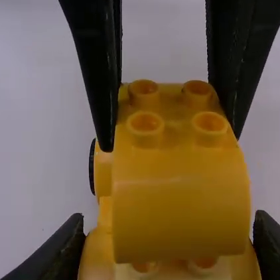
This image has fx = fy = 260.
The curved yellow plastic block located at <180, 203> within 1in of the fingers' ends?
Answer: no
